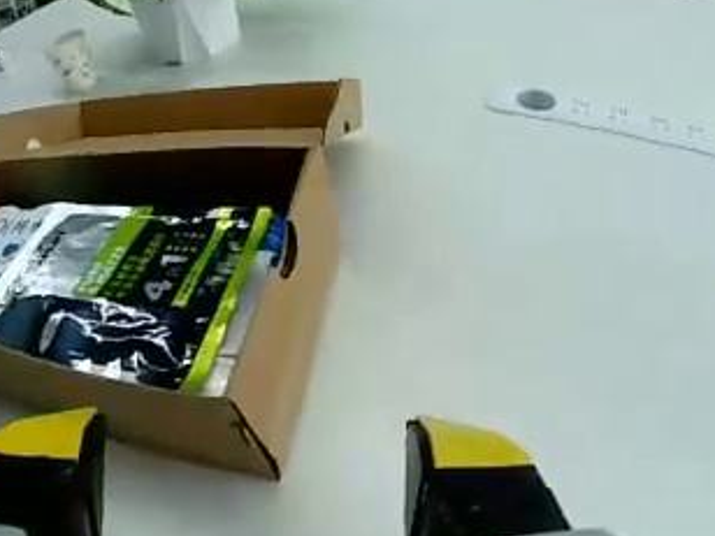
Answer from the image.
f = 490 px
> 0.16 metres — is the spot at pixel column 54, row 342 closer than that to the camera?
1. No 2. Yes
1
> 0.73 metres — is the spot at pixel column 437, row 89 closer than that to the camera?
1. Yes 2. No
1
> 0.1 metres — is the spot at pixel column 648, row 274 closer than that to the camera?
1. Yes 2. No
2
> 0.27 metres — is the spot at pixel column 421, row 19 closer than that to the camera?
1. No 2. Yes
1
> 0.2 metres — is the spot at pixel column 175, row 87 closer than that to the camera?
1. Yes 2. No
2
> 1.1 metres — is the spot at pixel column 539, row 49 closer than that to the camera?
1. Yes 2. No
1
